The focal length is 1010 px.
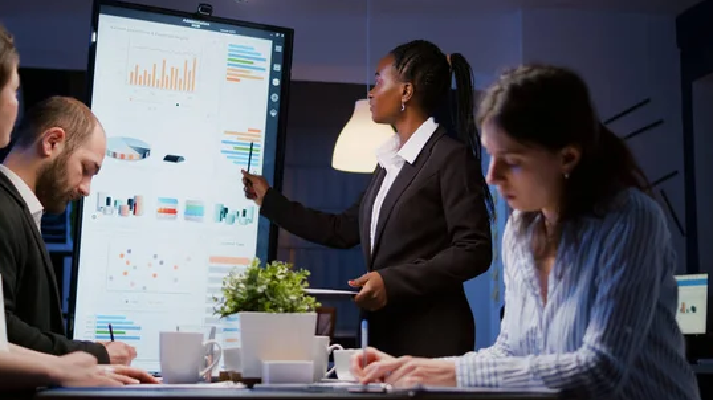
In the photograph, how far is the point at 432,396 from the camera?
1301 millimetres

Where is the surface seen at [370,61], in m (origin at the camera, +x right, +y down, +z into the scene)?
(0.09, -0.94, 6.86)

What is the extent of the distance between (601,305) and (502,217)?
5.58 meters

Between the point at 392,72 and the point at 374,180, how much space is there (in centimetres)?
35

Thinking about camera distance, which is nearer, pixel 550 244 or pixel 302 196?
pixel 550 244

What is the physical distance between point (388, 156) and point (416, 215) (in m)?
0.29

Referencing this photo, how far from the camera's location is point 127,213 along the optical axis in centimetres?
321

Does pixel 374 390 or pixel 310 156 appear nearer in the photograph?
pixel 374 390

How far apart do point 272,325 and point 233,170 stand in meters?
1.80

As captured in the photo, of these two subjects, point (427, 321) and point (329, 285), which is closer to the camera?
point (427, 321)

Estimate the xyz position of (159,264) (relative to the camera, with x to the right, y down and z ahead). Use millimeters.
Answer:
(-635, 207, 3241)

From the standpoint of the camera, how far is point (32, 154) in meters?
2.37

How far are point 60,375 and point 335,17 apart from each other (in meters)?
5.68

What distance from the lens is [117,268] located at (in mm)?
3184

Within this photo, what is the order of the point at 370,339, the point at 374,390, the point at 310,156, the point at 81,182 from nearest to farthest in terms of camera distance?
the point at 374,390 < the point at 81,182 < the point at 370,339 < the point at 310,156

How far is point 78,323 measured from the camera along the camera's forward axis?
314cm

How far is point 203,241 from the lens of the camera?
3.29 meters

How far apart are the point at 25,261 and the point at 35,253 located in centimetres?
3

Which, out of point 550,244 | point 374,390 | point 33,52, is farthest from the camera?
point 33,52

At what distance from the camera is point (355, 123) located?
5335 mm

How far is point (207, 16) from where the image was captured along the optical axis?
11.2 ft

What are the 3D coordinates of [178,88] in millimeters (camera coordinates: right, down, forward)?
(-588, -369, 3314)

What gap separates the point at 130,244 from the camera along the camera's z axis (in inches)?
126
